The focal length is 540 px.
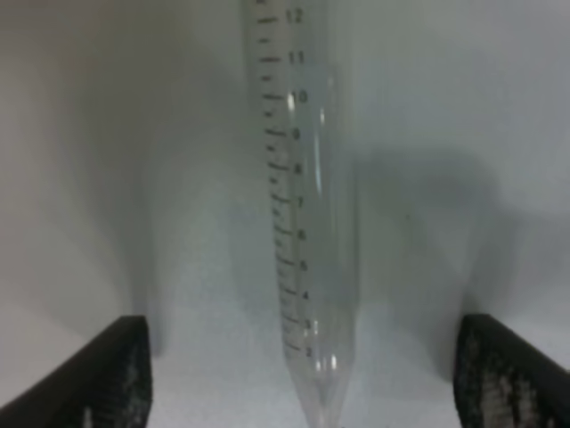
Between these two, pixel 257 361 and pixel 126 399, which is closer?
pixel 126 399

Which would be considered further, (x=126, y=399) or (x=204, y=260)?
(x=204, y=260)

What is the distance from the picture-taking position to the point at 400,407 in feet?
0.44

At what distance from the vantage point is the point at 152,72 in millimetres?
116

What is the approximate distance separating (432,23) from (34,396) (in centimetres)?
10.0

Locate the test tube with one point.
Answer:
(303,224)

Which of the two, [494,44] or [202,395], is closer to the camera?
[494,44]

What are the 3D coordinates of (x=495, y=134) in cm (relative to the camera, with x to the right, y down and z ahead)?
(4.5, -1.7, 11.7)

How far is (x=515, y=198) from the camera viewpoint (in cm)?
12.1

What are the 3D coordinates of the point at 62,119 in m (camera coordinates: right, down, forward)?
(-0.049, -0.021, 0.119)

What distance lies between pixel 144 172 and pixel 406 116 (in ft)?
0.19

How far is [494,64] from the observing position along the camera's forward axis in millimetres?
114

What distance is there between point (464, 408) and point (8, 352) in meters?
0.11

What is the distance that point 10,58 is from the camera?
11.6 centimetres

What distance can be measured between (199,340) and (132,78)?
0.205ft

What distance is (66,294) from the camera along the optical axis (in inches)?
5.10

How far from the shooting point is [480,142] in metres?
0.12

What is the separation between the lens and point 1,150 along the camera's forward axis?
0.12 m
